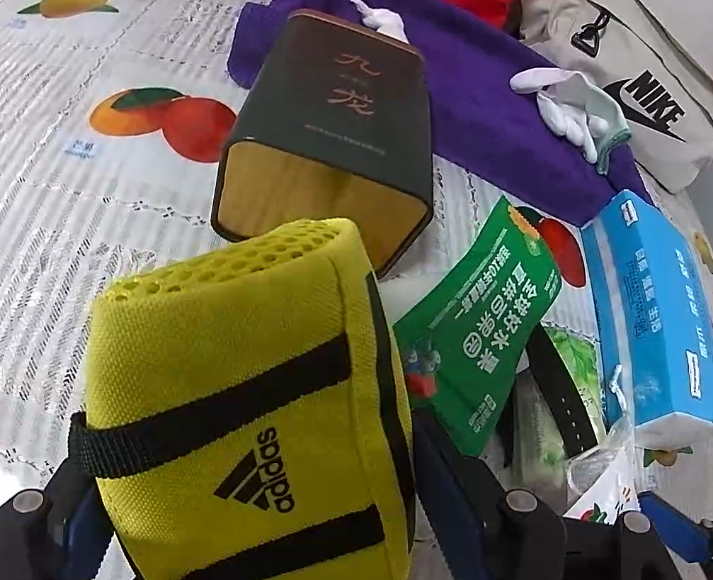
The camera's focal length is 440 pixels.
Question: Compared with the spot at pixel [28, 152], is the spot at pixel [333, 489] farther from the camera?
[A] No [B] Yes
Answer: [A] No

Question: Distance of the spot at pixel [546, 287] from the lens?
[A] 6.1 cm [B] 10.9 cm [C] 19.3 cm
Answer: [C] 19.3 cm

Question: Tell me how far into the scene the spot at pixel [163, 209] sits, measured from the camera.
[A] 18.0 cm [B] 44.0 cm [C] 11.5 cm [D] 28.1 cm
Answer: [A] 18.0 cm

